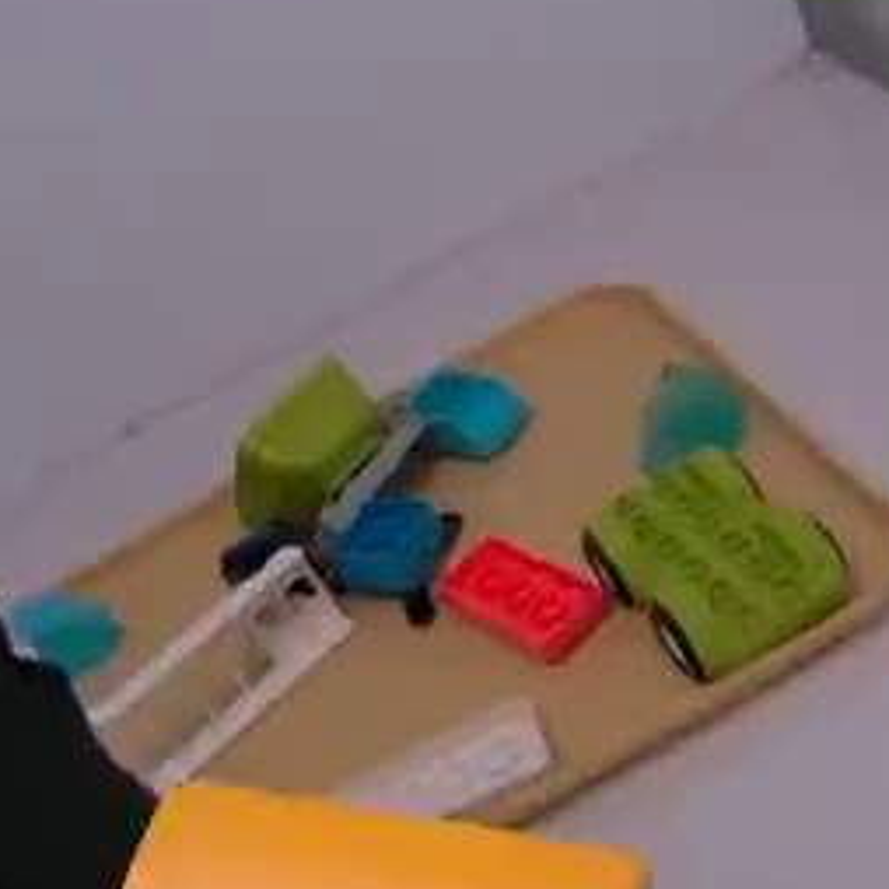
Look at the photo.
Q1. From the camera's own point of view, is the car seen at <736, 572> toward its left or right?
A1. right

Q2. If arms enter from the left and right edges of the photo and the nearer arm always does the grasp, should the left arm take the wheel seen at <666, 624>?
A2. no

